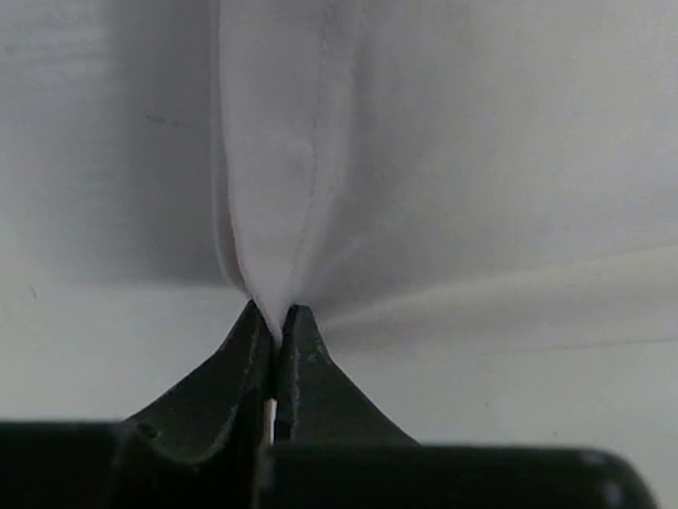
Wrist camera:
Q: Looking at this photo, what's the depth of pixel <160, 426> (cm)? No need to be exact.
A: 8 cm
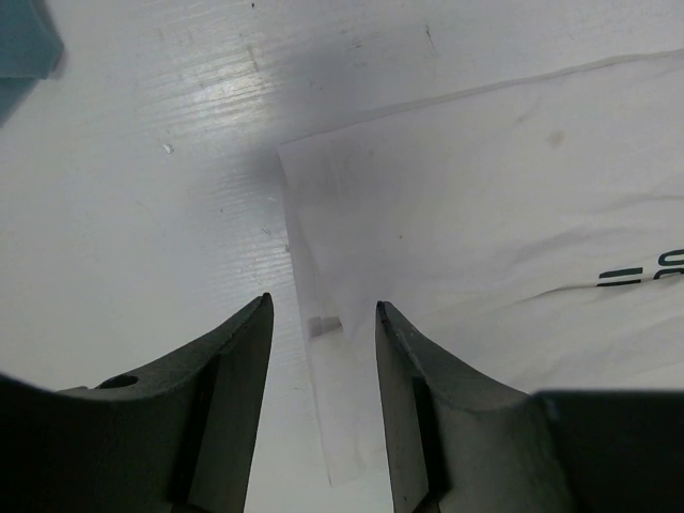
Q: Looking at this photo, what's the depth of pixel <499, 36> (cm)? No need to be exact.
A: 21 cm
